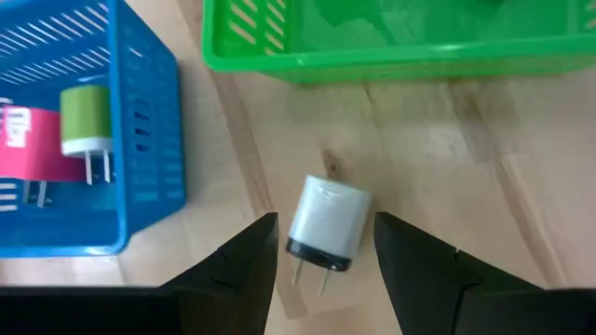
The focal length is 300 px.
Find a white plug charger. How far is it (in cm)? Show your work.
Location: (328, 229)
Edge pixels: (292, 227), (358, 247)
Span in the image = sqrt((358 - 292)^2 + (247 - 227)^2) = 69 px
Real span: about 2.7 cm
Distance = focal length * real span / span in the image = 300 * 2.7 / 69 = 11.7 cm
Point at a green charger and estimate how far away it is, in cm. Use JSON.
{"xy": [85, 122], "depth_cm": 14.8}
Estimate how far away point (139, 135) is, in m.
0.124
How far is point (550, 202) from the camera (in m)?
0.122
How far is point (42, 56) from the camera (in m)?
0.159
